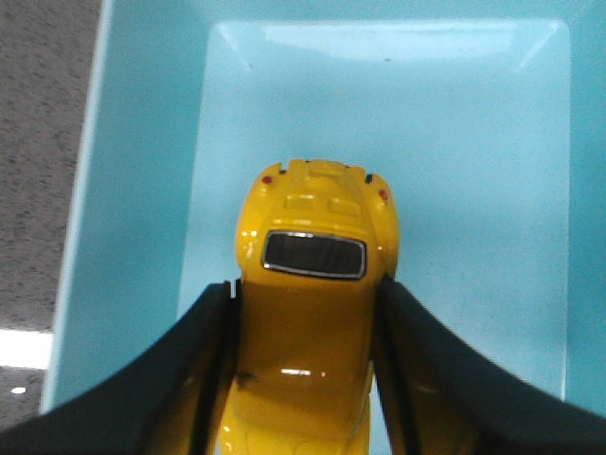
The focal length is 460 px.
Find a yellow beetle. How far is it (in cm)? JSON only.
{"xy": [312, 285], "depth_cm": 11.2}
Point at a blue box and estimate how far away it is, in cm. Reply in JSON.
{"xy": [473, 190], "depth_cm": 26.8}
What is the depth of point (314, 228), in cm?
11.4
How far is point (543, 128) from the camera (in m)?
0.27
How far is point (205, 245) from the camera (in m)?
0.28
